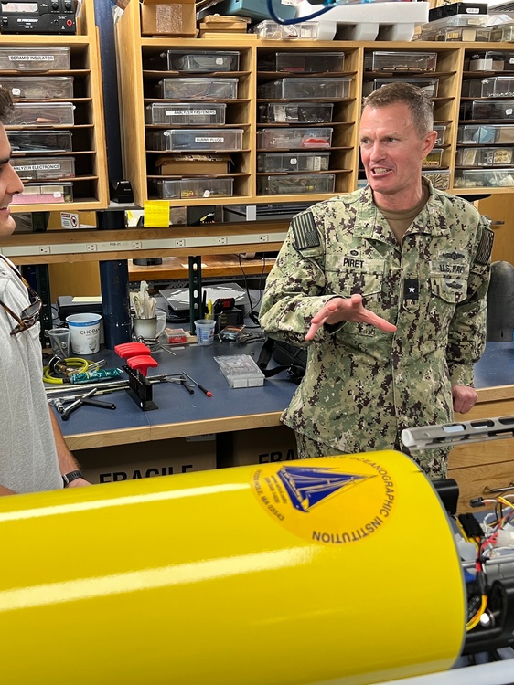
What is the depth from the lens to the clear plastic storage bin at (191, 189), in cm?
222.5
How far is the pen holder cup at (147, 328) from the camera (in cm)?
256.6
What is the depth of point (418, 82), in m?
2.32
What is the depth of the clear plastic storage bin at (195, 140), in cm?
216.4
